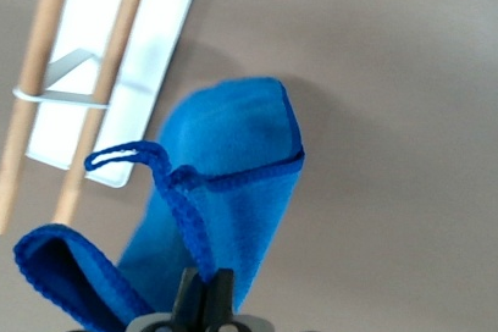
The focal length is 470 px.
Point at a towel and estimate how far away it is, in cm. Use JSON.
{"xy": [226, 160], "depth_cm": 19.7}
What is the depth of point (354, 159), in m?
0.473
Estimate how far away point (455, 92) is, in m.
0.447
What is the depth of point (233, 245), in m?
0.168
